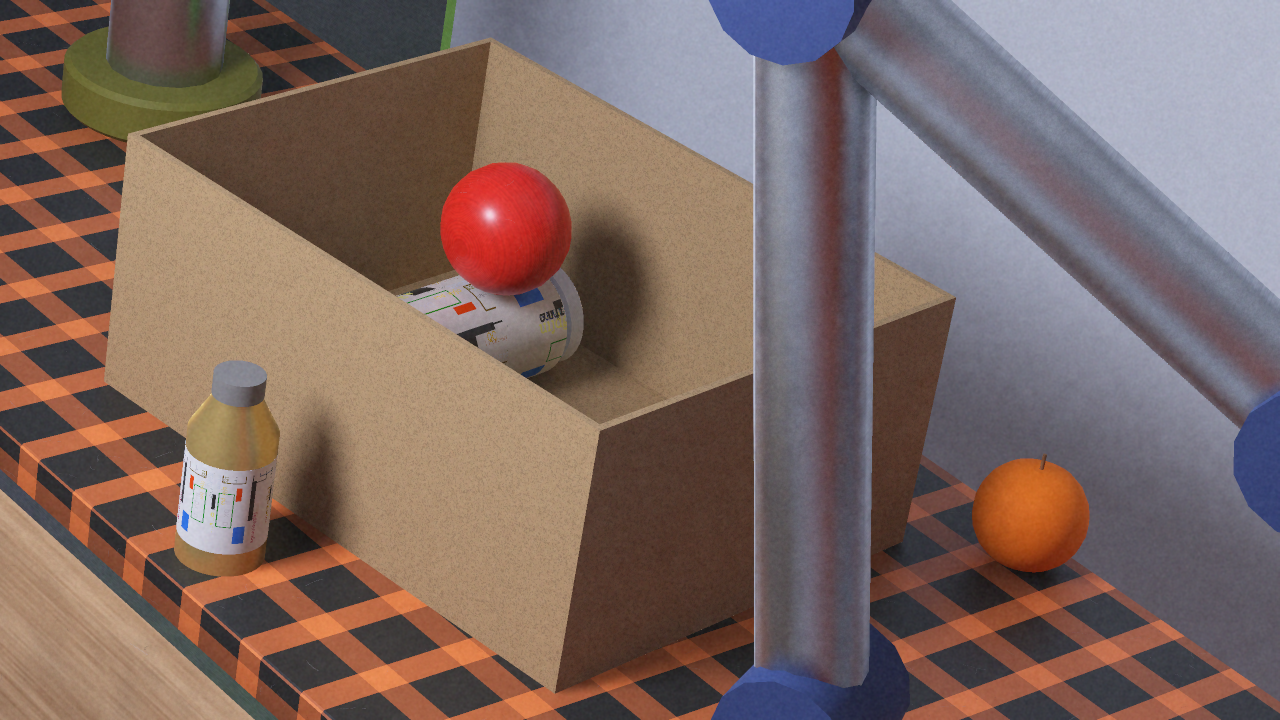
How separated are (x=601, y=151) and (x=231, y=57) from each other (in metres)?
0.399

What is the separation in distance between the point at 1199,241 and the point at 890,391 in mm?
482

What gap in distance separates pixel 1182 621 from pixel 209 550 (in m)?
0.863

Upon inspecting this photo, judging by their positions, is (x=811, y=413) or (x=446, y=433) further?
(x=446, y=433)

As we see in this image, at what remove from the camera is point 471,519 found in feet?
6.870

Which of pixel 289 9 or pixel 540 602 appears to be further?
pixel 289 9

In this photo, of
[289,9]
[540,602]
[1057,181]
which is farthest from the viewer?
[289,9]

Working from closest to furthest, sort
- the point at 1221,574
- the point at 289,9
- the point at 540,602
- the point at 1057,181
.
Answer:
the point at 1057,181
the point at 540,602
the point at 1221,574
the point at 289,9

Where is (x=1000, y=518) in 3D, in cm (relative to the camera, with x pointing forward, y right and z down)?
(224.3, 21.6, 9.5)

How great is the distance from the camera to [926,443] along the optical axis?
113.19 inches

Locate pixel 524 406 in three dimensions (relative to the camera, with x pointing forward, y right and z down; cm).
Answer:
(203.9, -6.3, 2.5)

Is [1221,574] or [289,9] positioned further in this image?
[289,9]

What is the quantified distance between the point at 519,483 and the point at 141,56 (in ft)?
2.186

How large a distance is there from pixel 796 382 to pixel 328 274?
0.415 meters

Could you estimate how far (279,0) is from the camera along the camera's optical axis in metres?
4.884

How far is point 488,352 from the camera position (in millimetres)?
2306

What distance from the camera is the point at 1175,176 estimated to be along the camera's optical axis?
2.621 meters

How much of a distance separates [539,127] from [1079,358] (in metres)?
0.521

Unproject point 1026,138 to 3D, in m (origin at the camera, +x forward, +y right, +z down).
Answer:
(1.723, 0.178, -0.102)

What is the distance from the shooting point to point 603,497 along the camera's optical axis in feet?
6.664

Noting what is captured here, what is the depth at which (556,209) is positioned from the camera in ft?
7.499

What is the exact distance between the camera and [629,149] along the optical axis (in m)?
2.358

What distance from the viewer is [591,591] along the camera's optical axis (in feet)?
6.769
